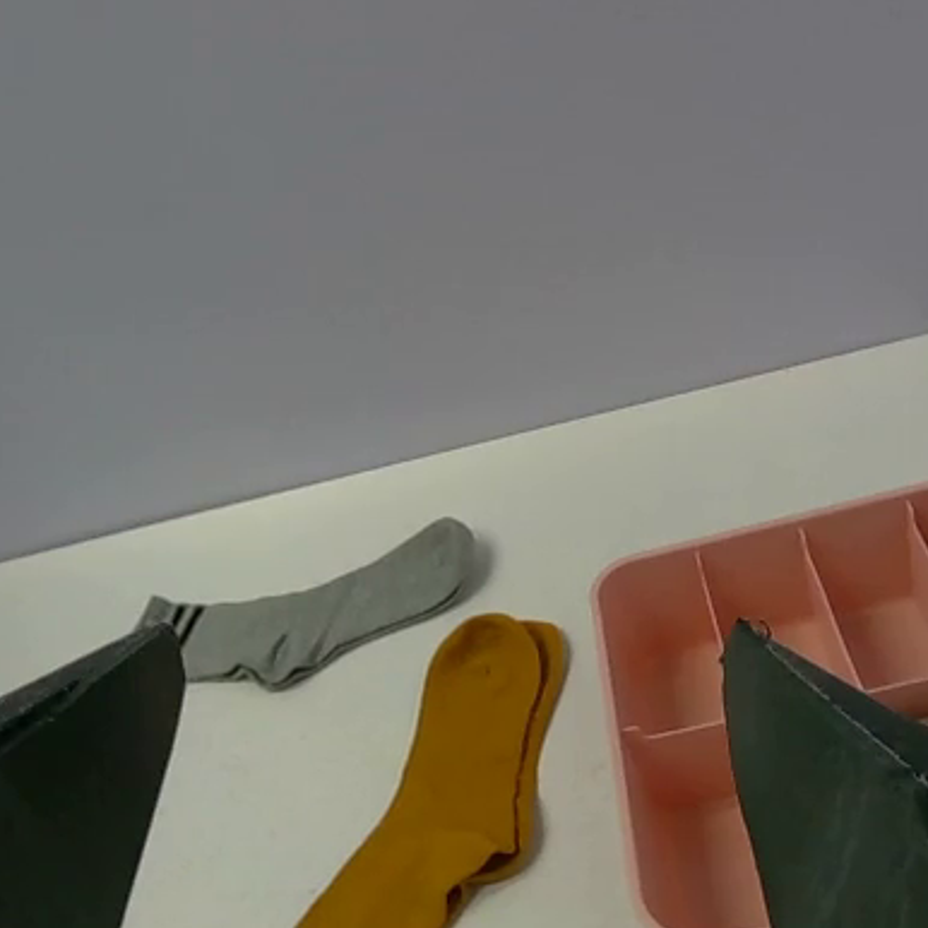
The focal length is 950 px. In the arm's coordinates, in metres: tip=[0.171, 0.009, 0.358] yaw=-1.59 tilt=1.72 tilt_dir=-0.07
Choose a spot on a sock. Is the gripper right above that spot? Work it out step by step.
Sock: pixel (453, 833)
Going straight down, the gripper lands: below the image
Gap right in the image ≈ -0.133 m
Gap up in the image ≈ 0.191 m
Image right, in the arm's axes = (cos(yaw), sin(yaw)) = (cos(-1.59), sin(-1.59)) = (-0.019, -1.000)
Image up, in the arm's axes = (-sin(yaw), cos(yaw)) = (1.000, -0.019)
Move = gap right × image right + gap up × image up = -0.133 × (-0.019, -1.000) + 0.191 × (1.000, -0.019) = (0.194, 0.129) m
New position = tip + move = (0.171, 0.009) + (0.194, 0.129) = (0.365, 0.138) m
Length of the move = √(0.194² + 0.129²) = 0.233 m
Lined up (within 0.02 m)? 0.233 ≥ 0.02, so no
